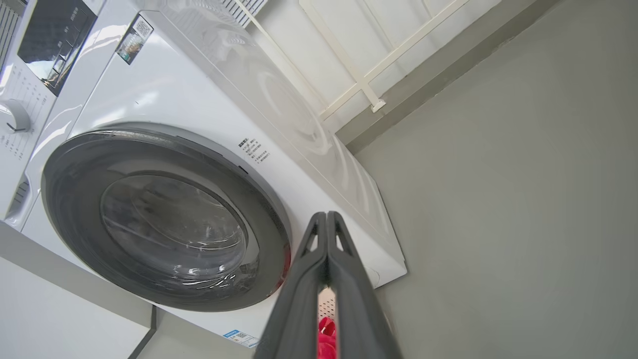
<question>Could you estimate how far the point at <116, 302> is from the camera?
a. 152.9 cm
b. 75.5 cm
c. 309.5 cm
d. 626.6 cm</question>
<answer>a</answer>
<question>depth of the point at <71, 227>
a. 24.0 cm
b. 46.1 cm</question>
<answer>b</answer>
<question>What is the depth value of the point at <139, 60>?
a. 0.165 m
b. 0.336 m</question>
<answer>b</answer>
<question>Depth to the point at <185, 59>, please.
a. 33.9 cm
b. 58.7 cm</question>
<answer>a</answer>
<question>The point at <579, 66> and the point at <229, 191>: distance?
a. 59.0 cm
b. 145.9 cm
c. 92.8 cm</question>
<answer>c</answer>
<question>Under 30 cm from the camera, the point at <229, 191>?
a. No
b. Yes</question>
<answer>a</answer>
